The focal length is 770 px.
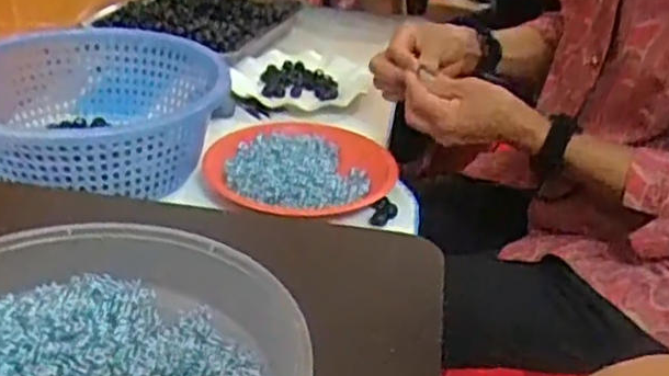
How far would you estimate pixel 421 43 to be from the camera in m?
0.870

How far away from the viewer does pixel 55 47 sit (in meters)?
0.902

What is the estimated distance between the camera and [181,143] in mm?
737

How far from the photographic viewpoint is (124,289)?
0.464 metres

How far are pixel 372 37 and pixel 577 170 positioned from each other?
2.088 feet

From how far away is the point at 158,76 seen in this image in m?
0.925

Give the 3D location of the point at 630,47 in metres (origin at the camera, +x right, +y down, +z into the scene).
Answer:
(0.283, -0.134, 0.744)

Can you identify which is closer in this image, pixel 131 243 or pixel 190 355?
pixel 190 355

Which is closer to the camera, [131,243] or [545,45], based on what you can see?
[131,243]

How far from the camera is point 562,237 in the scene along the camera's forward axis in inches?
33.24

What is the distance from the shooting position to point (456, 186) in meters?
0.985

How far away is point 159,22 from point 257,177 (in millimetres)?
423

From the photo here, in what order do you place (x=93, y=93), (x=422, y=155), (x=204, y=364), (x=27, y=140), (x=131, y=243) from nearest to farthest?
(x=204, y=364) → (x=131, y=243) → (x=27, y=140) → (x=93, y=93) → (x=422, y=155)

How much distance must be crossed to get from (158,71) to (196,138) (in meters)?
0.195

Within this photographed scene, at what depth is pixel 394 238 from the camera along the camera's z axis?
55.3 centimetres

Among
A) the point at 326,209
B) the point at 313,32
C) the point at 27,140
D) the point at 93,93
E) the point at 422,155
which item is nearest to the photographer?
the point at 27,140

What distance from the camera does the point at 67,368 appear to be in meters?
0.401

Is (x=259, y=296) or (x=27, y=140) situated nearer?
(x=259, y=296)

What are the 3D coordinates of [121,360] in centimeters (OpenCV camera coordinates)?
(-11.4, 9.2, 41.0)

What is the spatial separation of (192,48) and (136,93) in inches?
4.15

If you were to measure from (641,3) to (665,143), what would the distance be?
0.152m

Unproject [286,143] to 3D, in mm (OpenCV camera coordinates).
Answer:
(-52, -49, 843)

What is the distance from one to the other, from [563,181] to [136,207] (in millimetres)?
475
